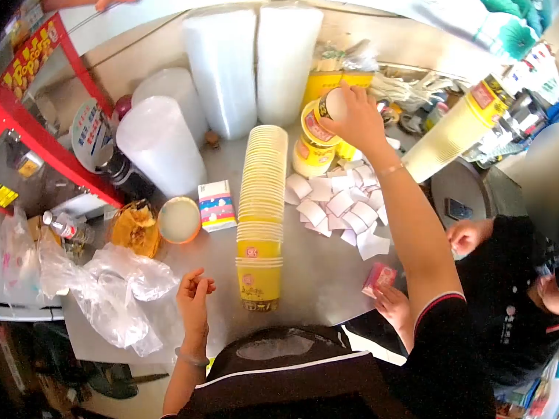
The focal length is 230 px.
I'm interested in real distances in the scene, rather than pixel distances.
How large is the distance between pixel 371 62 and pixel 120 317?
3.467 ft

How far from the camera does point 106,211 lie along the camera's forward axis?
1.747ft

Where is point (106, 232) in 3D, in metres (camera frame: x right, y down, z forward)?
(-0.566, 0.073, 0.572)

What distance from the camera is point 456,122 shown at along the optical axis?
42.6cm

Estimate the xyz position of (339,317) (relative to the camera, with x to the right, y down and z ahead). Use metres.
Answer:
(0.160, 0.296, 0.552)

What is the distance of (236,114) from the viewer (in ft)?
2.09

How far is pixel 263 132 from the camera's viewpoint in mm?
604

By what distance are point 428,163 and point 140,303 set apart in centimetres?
95.6

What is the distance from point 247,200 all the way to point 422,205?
388 mm

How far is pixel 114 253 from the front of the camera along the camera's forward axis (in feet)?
1.48

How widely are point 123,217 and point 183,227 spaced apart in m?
0.23

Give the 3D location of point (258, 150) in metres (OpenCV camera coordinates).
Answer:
(-0.058, -0.156, 0.583)

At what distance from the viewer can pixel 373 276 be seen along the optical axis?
1.929 ft

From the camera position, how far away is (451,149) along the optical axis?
50.0 cm

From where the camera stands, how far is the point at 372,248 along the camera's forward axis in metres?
0.61

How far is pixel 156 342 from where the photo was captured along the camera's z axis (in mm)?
475
